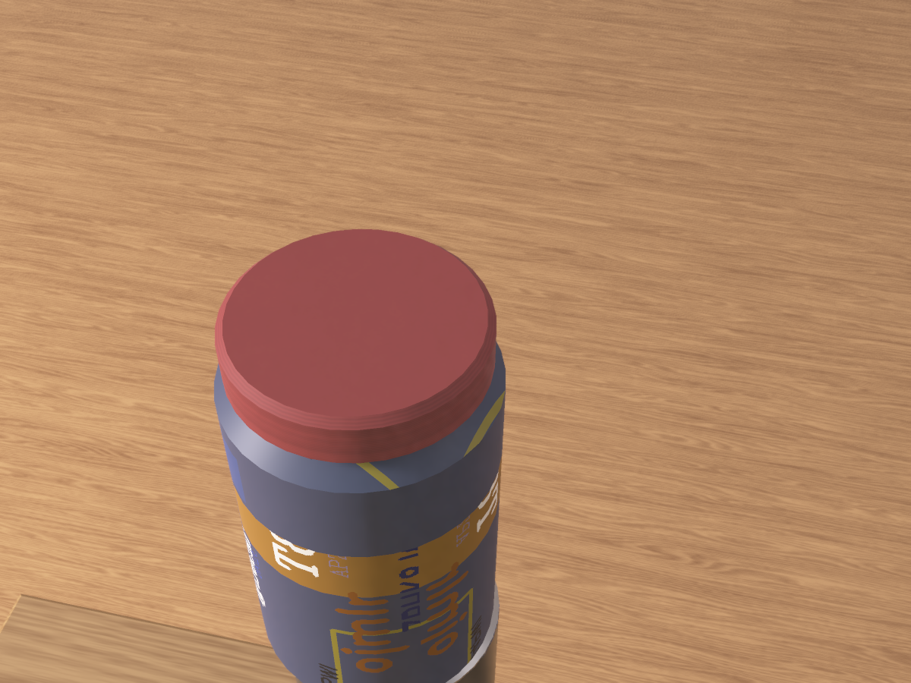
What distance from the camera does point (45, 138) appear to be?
1938 millimetres

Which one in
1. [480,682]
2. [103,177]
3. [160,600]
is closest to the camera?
[480,682]

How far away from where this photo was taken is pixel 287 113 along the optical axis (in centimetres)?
199.2

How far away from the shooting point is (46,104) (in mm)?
2007

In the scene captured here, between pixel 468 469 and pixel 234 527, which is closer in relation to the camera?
pixel 468 469

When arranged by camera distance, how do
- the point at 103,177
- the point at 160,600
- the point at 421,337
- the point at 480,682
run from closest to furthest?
the point at 421,337, the point at 480,682, the point at 160,600, the point at 103,177

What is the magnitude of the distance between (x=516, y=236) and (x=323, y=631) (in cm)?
150.1

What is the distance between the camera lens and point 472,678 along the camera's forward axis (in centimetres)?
34.1

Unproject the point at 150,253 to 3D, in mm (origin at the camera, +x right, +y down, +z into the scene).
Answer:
(-464, -135, 1738)

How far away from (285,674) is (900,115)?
71.09 inches

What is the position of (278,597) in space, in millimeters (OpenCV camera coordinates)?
(-46, 66, 294)

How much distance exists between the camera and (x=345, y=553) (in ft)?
0.864

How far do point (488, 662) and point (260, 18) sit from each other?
6.669ft

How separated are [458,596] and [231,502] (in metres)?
1.166

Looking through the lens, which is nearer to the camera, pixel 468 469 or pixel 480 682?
pixel 468 469

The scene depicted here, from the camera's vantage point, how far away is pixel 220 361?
248 mm

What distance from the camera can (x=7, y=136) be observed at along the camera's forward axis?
194.0 centimetres

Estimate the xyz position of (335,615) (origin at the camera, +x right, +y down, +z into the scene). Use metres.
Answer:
(-0.030, 0.068, 0.285)

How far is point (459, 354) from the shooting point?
24.8 centimetres

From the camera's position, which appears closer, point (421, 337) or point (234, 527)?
point (421, 337)

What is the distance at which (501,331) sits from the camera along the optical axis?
1626mm

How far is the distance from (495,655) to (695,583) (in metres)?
1.032

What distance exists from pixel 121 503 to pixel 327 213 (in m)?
0.599
